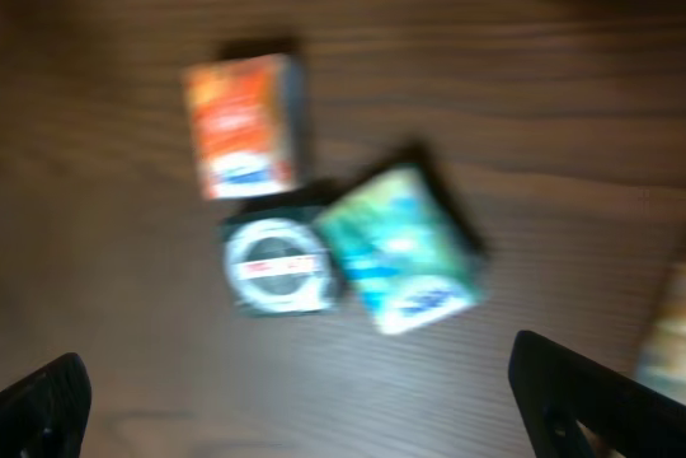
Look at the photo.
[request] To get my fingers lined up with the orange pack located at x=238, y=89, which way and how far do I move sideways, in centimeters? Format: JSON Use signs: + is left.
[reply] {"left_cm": 2.6}
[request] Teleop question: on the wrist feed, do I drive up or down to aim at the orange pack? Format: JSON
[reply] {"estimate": "up"}
